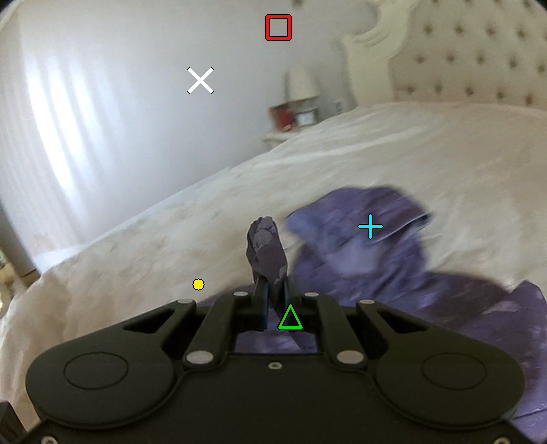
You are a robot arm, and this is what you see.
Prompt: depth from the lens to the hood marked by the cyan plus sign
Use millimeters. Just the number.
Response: 389

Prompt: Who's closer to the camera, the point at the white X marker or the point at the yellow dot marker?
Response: point at the yellow dot marker

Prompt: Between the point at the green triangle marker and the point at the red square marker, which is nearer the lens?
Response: point at the green triangle marker

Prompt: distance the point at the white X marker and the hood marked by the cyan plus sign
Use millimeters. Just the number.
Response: 1351

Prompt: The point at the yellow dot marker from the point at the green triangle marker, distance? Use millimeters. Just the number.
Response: 331

